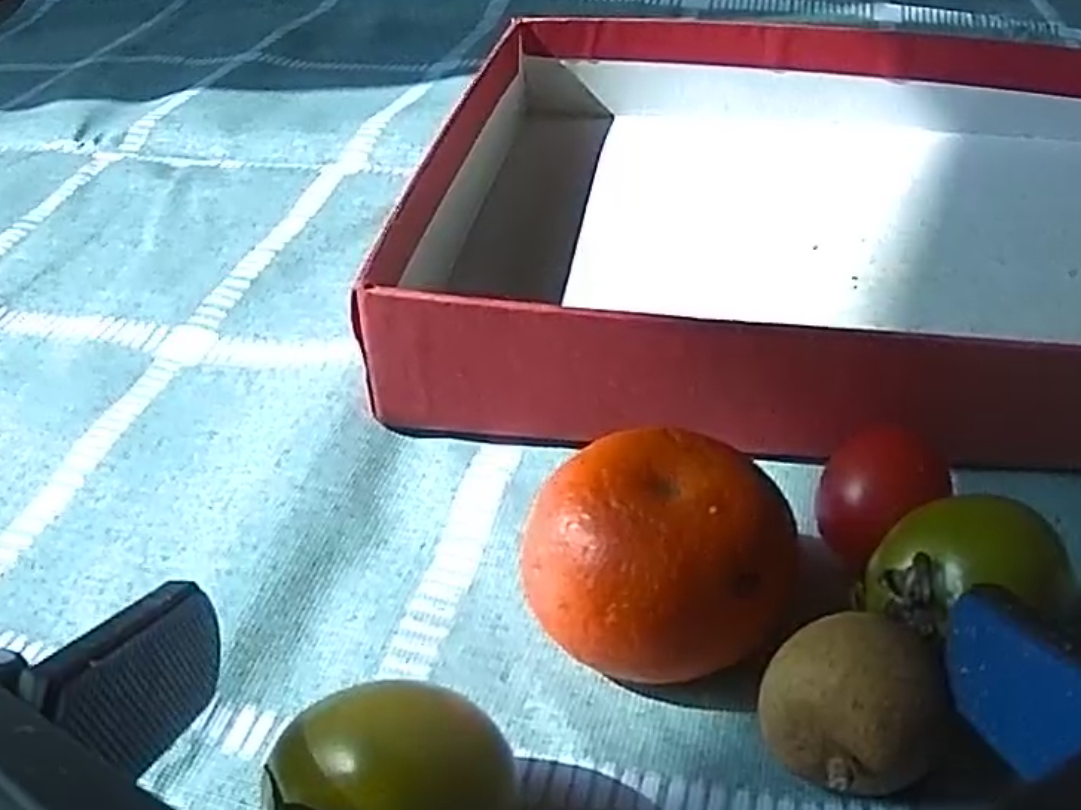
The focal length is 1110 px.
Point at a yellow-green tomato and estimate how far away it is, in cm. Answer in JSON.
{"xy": [393, 782], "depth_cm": 12.5}
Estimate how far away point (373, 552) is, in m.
0.203
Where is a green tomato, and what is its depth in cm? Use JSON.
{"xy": [973, 559], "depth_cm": 16.1}
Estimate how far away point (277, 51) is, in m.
0.460
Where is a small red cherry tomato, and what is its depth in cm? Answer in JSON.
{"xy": [883, 489], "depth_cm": 18.9}
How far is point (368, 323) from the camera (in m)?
0.219
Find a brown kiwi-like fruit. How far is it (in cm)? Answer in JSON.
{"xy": [849, 700], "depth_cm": 14.8}
